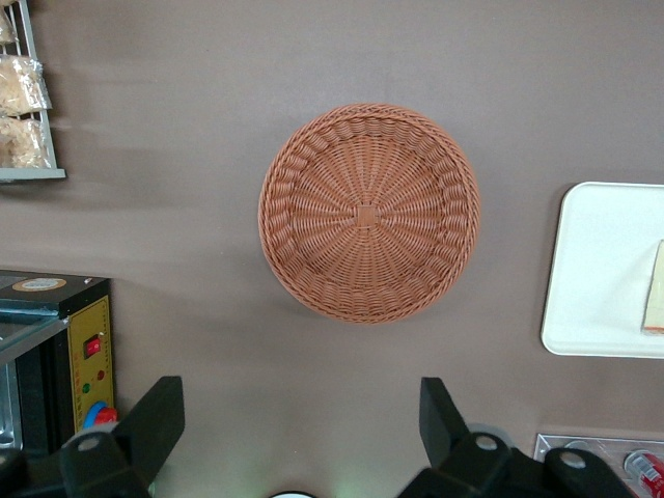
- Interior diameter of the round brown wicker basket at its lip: 10.9 inches
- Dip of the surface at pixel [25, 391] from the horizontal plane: 1°
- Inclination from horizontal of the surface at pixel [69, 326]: 89°
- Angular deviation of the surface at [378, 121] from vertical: 26°
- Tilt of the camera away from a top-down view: 11°
